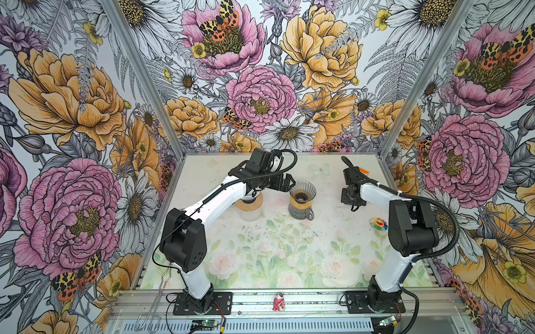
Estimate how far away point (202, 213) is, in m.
0.49
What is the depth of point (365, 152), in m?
1.29
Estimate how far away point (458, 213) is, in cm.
77.5
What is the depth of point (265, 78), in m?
0.94
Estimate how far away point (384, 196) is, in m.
0.60
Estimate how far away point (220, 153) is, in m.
1.29
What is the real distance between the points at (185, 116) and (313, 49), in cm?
69.1
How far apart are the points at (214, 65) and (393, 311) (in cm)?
116.2
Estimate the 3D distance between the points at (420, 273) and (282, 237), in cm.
55.1
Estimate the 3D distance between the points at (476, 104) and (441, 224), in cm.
46.0
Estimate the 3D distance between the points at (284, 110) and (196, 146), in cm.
56.2
